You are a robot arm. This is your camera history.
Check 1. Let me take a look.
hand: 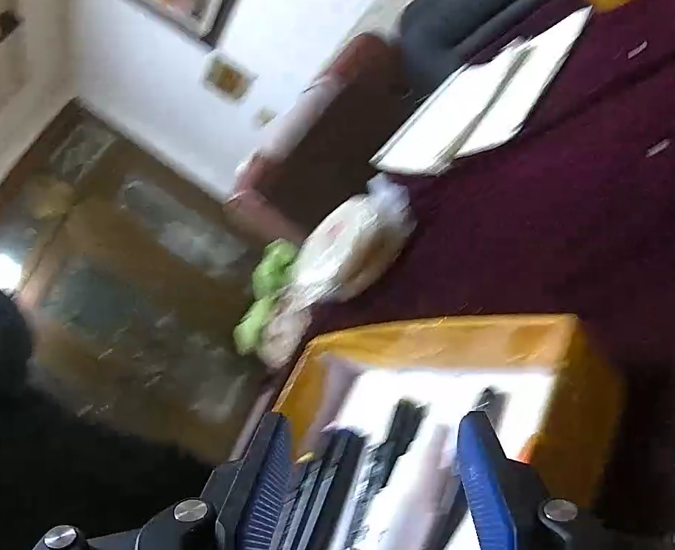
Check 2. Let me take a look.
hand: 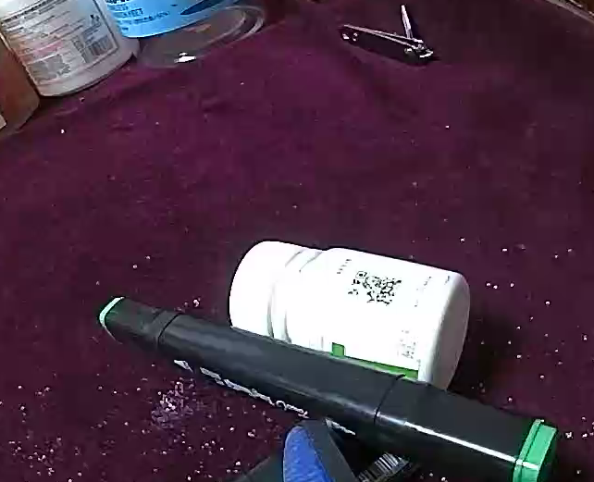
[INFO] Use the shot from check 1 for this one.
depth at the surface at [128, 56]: 8 feet
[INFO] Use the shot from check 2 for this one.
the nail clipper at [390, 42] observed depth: 1 foot
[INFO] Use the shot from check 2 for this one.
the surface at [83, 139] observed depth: 1 foot
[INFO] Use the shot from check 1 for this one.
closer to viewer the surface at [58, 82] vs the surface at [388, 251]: the surface at [388, 251]
